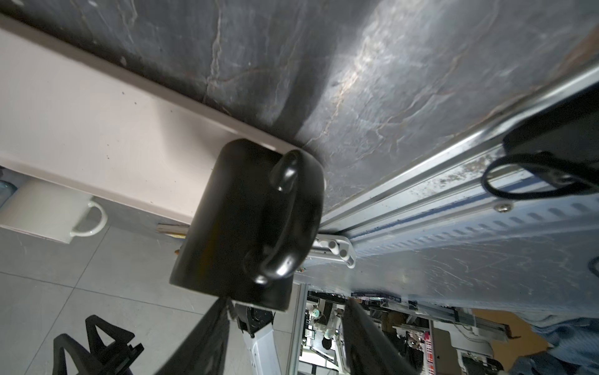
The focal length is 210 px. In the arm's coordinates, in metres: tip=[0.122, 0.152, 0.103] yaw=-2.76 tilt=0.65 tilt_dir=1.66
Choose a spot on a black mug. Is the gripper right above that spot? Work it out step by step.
Black mug: at (252, 232)
Where the gripper would land: (321, 135)
Gap right in the picture ≈ -0.030 m
Gap up in the picture ≈ -0.016 m
Picture right, in the arm's axes = (cos(yaw), sin(yaw)) = (cos(-2.76), sin(-2.76)) = (-0.928, -0.372)
Picture up, in the arm's axes = (-sin(yaw), cos(yaw)) = (0.372, -0.928)
Move = gap right · picture right + gap up · picture up = -0.030 · (-0.928, -0.372) + (-0.016) · (0.372, -0.928) = (0.022, 0.026) m
Goal = tip + move = (0.122, 0.152) + (0.022, 0.026) = (0.144, 0.178) m
Length of the move = √(0.022² + 0.026²) = 0.034 m
Lined up (within 0.02 m)? 0.034 ≥ 0.02, so no
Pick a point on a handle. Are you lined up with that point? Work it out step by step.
Handle: at (75, 233)
Where the gripper would land: (321, 135)
Gap right in the picture ≈ -0.347 m
Gap up in the picture ≈ -0.214 m
Picture right, in the arm's axes = (cos(yaw), sin(yaw)) = (cos(-2.76), sin(-2.76)) = (-0.928, -0.372)
Picture up, in the arm's axes = (-sin(yaw), cos(yaw)) = (0.372, -0.928)
Move = gap right · picture right + gap up · picture up = -0.347 · (-0.928, -0.372) + (-0.214) · (0.372, -0.928) = (0.242, 0.328) m
Goal = tip + move = (0.122, 0.152) + (0.242, 0.328) = (0.364, 0.480) m
Length of the move = √(0.242² + 0.328²) = 0.408 m
Lined up (within 0.02 m)? 0.408 ≥ 0.02, so no
